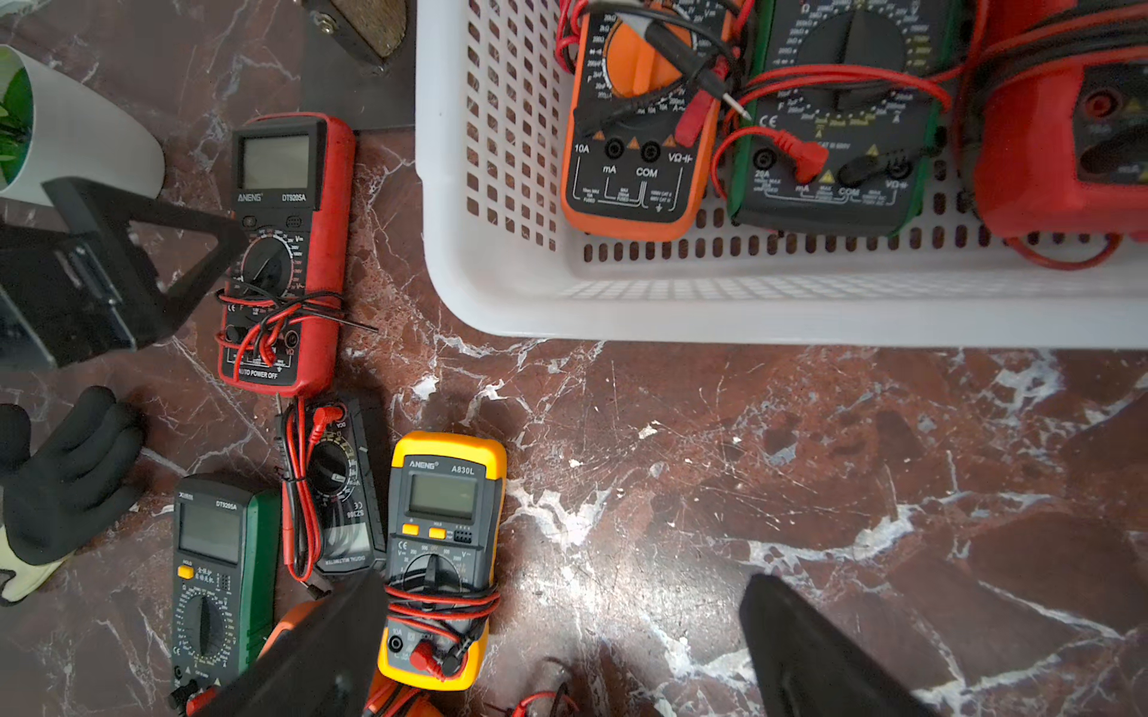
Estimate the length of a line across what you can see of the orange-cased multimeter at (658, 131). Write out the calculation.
Real span: about 7.4 cm
Edge pixels: (568, 119), (714, 139)
Span in the image = sqrt((714 - 568)^2 + (139 - 119)^2) = 147 px
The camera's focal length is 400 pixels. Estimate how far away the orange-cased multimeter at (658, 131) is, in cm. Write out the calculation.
Distance from the camera = focal length * real span / span in the image = 400 * 7.4 / 147 = 20.1 cm
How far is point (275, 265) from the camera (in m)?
0.284
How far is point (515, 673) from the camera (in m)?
0.274
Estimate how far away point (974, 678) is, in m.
0.208
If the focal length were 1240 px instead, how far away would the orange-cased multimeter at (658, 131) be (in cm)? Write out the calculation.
Distance from the camera = focal length * real span / span in the image = 1240 * 7.4 / 147 = 62.4 cm
